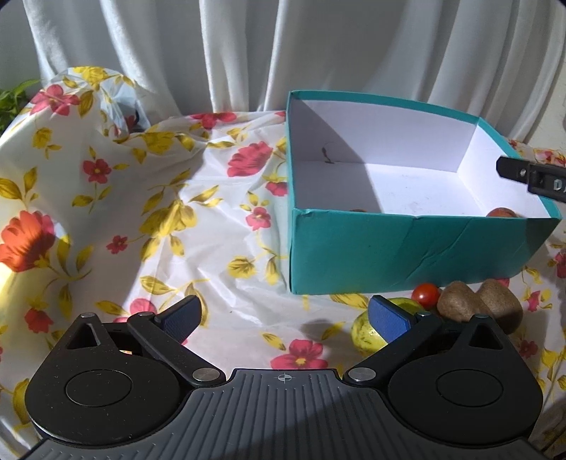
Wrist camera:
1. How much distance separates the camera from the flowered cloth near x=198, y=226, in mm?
It's 291mm away.
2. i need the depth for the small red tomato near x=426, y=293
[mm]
About 213mm.
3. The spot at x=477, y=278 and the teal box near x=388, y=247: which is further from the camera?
My answer is the spot at x=477, y=278.
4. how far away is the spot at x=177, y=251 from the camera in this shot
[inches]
Somewhere near 10.6in.
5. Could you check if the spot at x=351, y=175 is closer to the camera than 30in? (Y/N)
Y
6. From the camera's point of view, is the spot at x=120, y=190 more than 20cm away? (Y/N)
Y
